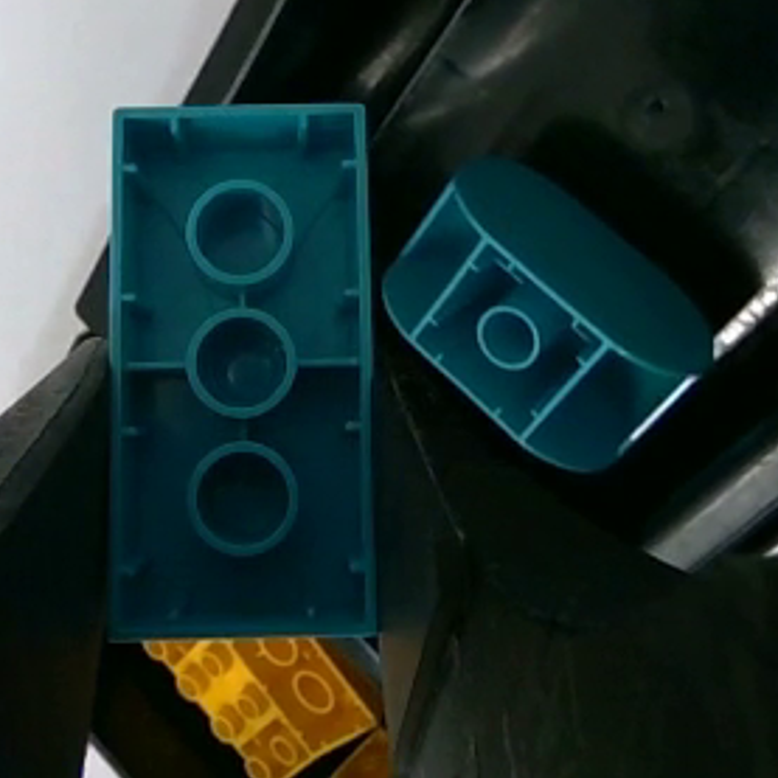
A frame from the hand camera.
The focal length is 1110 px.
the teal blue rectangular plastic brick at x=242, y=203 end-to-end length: 6.2cm
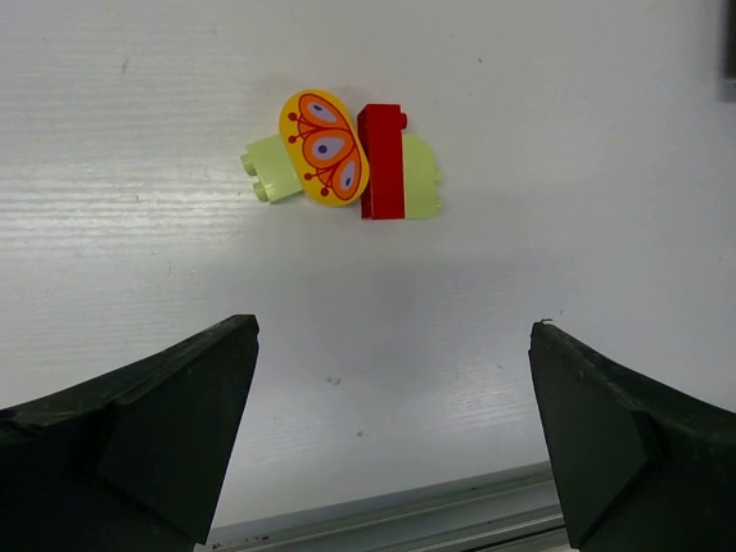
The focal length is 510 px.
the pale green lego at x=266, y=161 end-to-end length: 3.1cm
